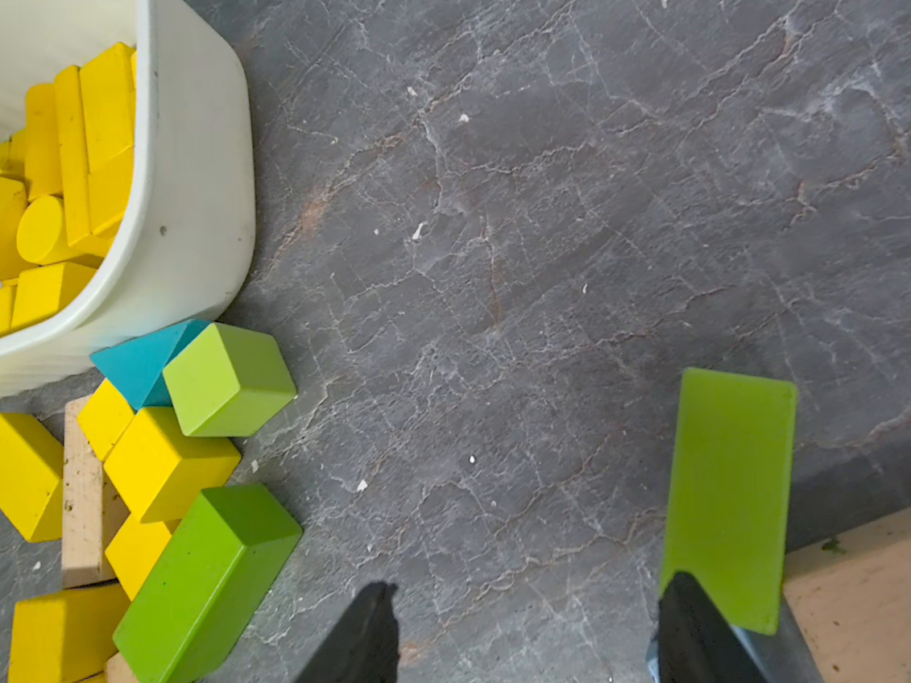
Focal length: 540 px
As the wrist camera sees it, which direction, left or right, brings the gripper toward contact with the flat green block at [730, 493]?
Right
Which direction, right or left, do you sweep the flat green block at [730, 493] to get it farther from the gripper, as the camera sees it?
Right
